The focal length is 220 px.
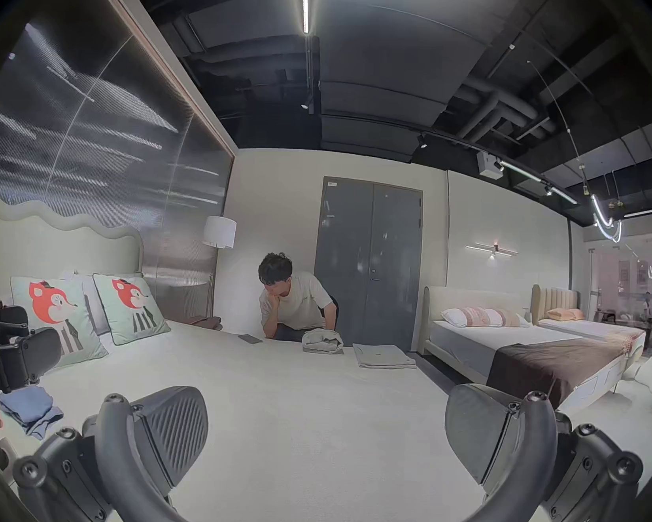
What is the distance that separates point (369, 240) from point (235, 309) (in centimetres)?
200.2

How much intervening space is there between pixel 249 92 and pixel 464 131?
11.186 ft

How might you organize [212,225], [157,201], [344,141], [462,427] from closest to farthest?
1. [462,427]
2. [157,201]
3. [212,225]
4. [344,141]

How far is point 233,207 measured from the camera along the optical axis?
293.6 centimetres

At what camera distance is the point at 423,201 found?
301.4 centimetres

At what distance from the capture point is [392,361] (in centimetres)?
100.3

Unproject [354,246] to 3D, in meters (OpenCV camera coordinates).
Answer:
(0.378, -0.189, 2.938)

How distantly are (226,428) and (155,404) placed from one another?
1.597 ft

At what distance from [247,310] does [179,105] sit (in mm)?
2528

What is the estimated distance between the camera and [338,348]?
112.9 centimetres

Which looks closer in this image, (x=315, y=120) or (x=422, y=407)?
(x=422, y=407)

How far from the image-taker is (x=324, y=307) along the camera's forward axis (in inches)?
56.58

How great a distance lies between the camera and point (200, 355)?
2.812 feet

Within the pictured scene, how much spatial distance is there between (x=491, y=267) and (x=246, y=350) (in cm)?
355.8

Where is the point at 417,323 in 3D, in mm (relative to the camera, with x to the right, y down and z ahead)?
(1268, 850, 2866)

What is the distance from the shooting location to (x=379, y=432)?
1.557 ft

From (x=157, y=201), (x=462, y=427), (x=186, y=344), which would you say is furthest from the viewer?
(x=157, y=201)

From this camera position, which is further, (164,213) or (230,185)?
(230,185)

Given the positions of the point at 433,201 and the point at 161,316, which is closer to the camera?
the point at 161,316

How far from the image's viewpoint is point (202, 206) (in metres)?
2.40

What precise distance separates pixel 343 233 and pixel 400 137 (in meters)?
1.48

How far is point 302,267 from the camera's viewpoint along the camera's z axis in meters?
2.88

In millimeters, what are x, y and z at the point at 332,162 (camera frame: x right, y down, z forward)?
(86, -1399, 3024)
